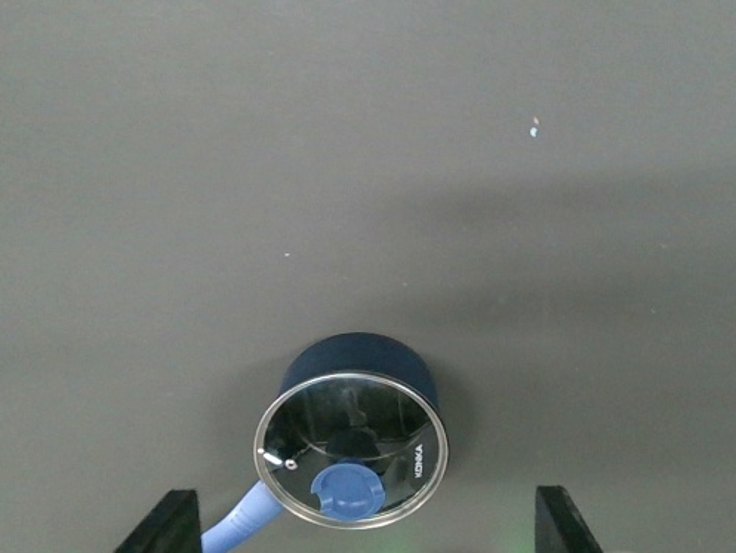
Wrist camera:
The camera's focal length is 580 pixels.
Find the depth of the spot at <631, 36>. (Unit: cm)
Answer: 44.7 centimetres
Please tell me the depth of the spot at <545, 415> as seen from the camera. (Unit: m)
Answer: 0.578 metres
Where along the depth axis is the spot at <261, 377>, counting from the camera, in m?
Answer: 0.573 metres
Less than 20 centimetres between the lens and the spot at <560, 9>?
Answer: no
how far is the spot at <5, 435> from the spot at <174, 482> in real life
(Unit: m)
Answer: 0.177 metres
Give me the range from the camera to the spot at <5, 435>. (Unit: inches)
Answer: 24.0 inches
